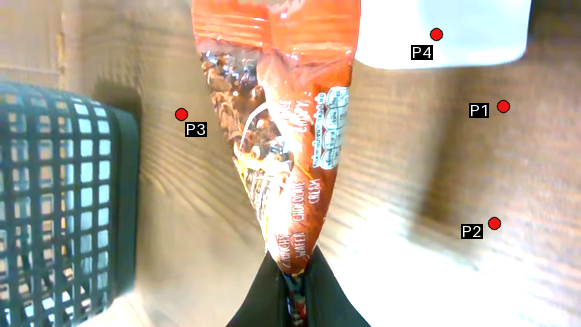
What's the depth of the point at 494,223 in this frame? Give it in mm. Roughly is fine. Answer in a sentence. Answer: Along the camera's viewing axis, the point at 494,223 is 169 mm out.
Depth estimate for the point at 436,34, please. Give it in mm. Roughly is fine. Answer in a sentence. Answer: Looking through the camera, the point at 436,34 is about 161 mm away.
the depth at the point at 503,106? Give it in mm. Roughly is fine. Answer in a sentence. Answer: Seen from the camera, the point at 503,106 lies at a depth of 163 mm.
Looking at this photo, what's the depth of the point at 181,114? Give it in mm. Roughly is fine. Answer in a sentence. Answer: From the viewpoint of this photo, the point at 181,114 is 377 mm away.
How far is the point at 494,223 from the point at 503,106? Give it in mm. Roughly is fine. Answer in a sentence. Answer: As the crow flies, the point at 494,223 to the point at 503,106 is 67 mm.
